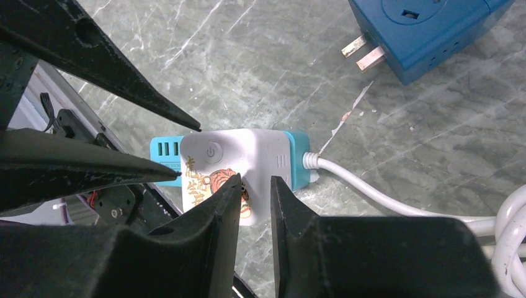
Should the jaws be shifted right to match up with the blue plastic cube socket @ 422,29?
yes

Report the distance the blue plastic cube socket @ 422,29 lies ahead of the fingertips along the gripper's heading. Report lengths in millimeters.
52 mm

